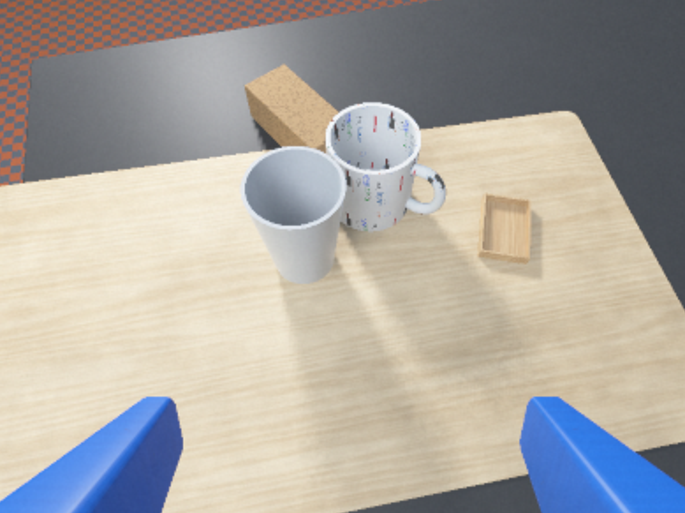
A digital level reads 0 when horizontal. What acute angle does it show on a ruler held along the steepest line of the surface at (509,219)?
0°.
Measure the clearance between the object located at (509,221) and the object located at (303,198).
12.9 cm.
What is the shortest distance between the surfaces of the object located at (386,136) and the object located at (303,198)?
1.6 cm.
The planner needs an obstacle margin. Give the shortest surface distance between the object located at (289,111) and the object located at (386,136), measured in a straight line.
1.2 cm.
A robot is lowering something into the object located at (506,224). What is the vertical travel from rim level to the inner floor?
0.8 cm.
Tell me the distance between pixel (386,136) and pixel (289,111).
9.9 cm.
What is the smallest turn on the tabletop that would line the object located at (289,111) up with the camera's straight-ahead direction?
39°.
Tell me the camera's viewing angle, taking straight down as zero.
31°.
